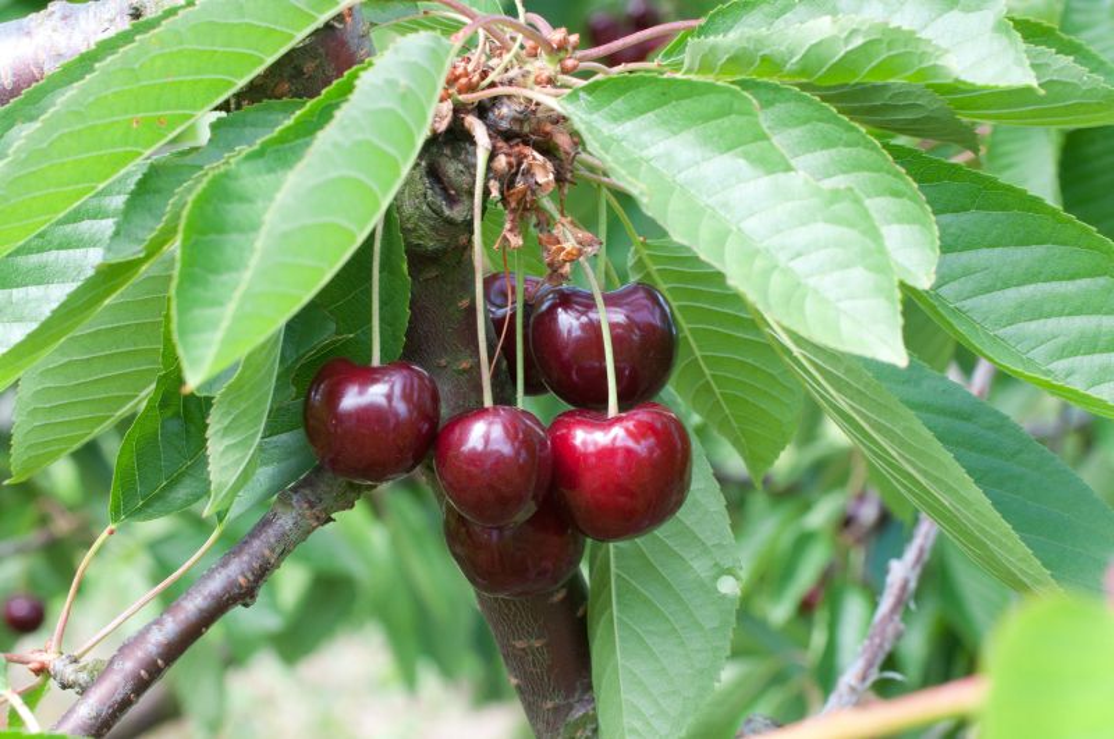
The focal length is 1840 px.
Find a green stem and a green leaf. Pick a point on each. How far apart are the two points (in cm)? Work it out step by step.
Green stem: at (478, 249), depth ≈ 33.4 cm
Green leaf: at (300, 206), depth ≈ 25.9 cm
Gap in the image plane ≈ 2.2 cm
Depth gap = 33.4 − 25.9 = 7.5 cm
Straight-line distance = √(gap in the image plane² + depth gap²) = √(2.2² + 7.5²) = 7.8 cm
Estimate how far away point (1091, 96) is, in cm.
33.2
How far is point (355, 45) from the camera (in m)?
0.349
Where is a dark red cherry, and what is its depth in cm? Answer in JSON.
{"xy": [585, 344], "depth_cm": 34.6}
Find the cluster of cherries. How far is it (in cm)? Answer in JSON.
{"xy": [514, 450], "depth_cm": 32.2}
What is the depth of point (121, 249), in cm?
30.8
